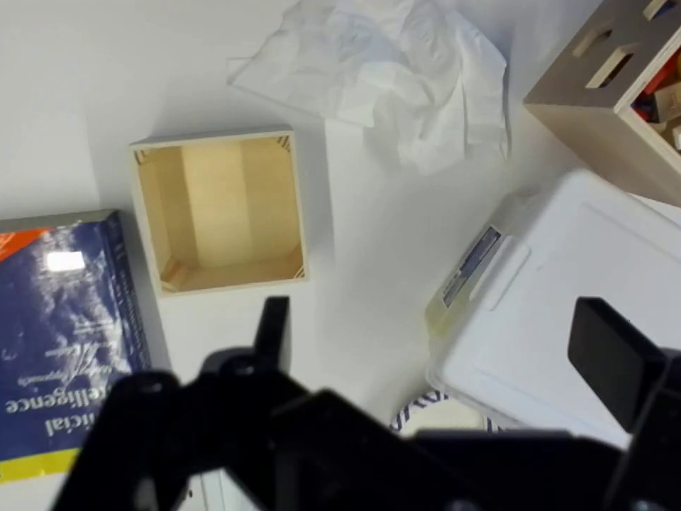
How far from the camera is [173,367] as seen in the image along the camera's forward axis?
535 millimetres

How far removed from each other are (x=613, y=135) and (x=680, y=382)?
0.350 m

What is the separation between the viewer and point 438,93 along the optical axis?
17.82 inches

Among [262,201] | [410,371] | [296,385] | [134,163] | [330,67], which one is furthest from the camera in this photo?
[410,371]

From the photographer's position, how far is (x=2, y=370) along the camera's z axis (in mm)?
461

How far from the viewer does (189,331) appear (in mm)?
525

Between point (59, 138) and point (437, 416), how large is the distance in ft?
1.522

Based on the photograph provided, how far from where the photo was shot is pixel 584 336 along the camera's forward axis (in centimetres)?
15.2

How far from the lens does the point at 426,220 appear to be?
1.706ft

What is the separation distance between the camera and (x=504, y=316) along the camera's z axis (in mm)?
420

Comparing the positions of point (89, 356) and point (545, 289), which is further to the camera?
point (89, 356)

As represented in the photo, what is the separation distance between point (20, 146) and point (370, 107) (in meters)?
0.311

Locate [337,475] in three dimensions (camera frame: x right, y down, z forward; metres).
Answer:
(-0.001, 0.035, 0.082)

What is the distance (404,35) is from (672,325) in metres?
0.333

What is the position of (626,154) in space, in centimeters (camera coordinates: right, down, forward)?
(23.1, -8.2, 42.6)

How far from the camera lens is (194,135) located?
0.463m

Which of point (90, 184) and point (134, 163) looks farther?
point (90, 184)

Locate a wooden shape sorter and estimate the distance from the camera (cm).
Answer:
(611,153), 44.8 cm
